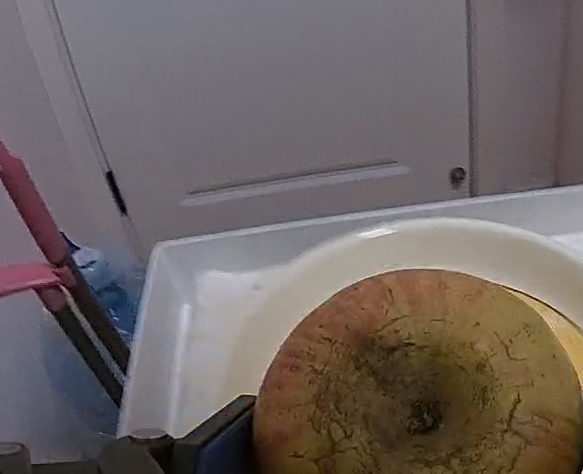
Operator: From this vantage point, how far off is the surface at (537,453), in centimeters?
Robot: 11.1
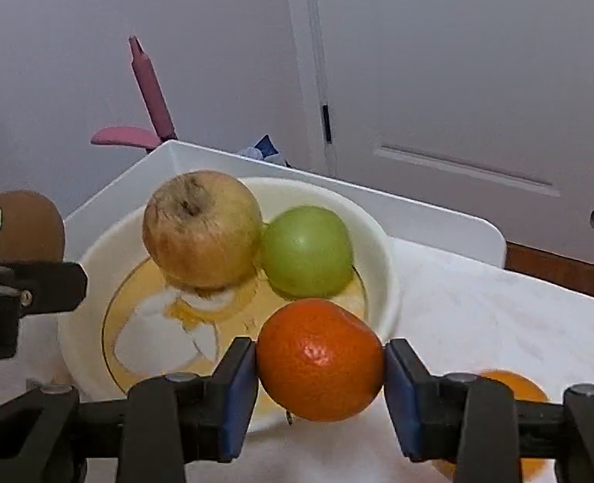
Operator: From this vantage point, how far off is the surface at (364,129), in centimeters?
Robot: 143.9
